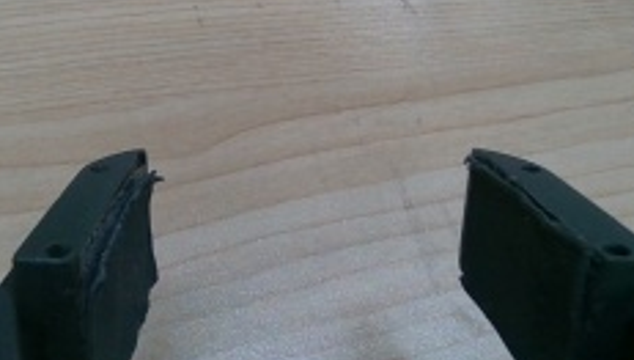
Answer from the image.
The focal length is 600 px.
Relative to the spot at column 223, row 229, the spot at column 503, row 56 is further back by 4.8 centimeters.
